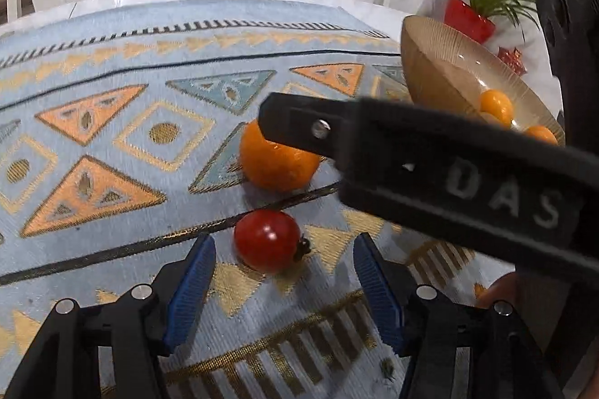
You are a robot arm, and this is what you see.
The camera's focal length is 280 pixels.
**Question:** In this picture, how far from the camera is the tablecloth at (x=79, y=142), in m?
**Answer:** About 0.134 meters

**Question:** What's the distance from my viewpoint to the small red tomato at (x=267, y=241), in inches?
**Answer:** About 4.4 inches

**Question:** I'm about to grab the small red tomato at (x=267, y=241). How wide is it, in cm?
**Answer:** About 3.0 centimeters

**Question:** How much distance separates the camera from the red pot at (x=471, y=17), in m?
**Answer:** About 0.517 meters

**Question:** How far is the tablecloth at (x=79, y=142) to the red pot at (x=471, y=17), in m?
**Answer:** About 0.801 meters

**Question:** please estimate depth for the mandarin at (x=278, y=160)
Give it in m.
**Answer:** About 0.132 meters

